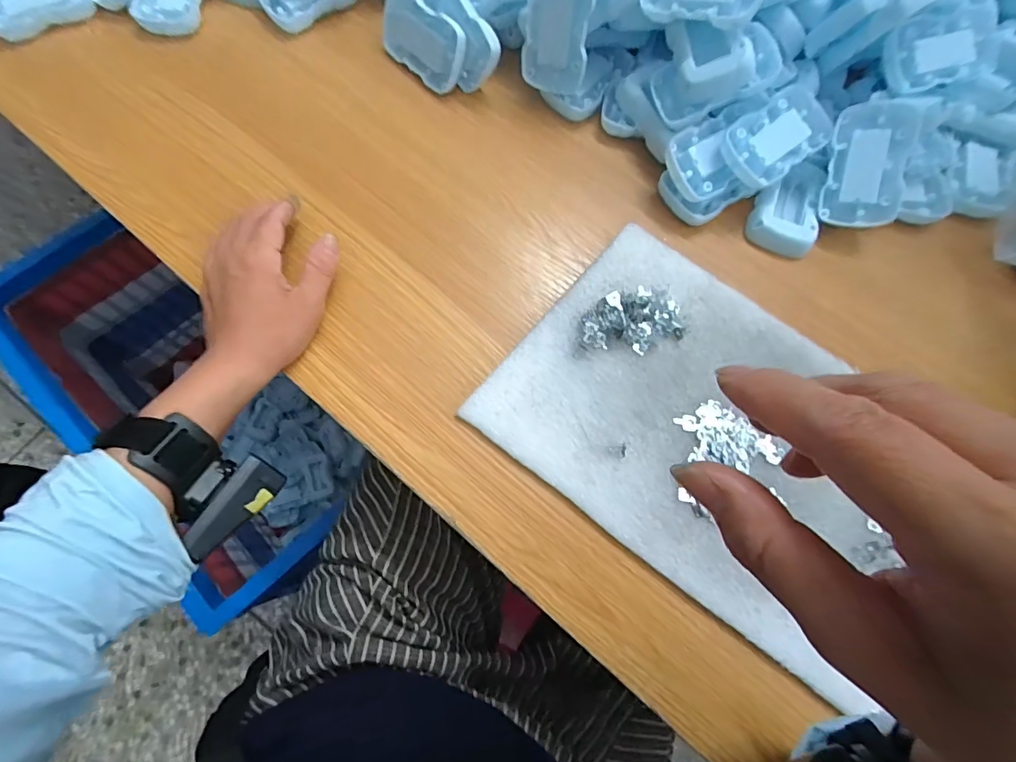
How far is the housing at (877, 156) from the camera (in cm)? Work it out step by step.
Endpoints: (884, 99), (854, 228)
True span ≈ 10.4 cm
Span in the image = sqrt((884 - 854)^2 + (228 - 99)^2) = 132 px
Focal length ≈ 470 px
Depth = focal length * true span / span in the image = 470 * 10.4 / 132 = 37.0 cm
